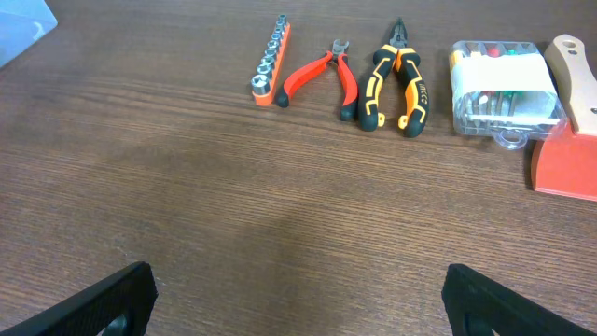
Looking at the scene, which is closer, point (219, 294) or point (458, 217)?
point (219, 294)

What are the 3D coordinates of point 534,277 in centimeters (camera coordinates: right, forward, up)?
(14.5, 18.3, -6.8)

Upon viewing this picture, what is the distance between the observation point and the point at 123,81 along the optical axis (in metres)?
0.311

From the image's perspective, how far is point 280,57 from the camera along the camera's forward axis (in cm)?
29.6

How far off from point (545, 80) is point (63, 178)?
1.257 feet

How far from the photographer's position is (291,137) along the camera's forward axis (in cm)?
25.5

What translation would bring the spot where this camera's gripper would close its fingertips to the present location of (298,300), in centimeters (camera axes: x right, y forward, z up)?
(0.2, 8.8, -4.6)

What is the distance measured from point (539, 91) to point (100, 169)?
347 millimetres

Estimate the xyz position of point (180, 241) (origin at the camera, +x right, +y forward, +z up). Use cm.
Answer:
(-8.0, 20.8, -5.1)

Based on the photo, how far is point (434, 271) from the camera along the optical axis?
18.8 cm

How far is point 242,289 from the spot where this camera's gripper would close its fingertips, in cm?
10.7

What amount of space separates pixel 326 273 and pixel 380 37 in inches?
10.24

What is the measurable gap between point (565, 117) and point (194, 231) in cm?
28.8

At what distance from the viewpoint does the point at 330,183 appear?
0.748 feet

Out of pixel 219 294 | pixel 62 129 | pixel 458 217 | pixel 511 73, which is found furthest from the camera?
pixel 62 129

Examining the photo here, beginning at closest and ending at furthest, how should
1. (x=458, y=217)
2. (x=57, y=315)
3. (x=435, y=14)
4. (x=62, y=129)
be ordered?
(x=57, y=315) → (x=458, y=217) → (x=62, y=129) → (x=435, y=14)

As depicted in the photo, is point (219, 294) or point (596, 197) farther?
point (596, 197)

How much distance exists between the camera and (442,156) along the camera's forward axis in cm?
23.6

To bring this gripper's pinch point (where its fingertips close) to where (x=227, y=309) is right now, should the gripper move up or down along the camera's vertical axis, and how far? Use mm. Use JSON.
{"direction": "down", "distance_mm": 51}

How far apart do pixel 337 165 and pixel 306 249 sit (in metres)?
0.071

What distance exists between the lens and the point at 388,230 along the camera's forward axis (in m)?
0.205

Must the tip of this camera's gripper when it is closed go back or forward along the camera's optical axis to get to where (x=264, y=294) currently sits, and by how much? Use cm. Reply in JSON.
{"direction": "forward", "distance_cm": 9.1}

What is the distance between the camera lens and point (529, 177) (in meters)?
0.222

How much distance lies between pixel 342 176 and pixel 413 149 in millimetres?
63

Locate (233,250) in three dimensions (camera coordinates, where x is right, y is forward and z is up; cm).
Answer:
(-4.2, 20.2, -5.6)

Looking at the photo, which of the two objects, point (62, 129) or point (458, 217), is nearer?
point (458, 217)

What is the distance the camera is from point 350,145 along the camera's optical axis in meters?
0.247
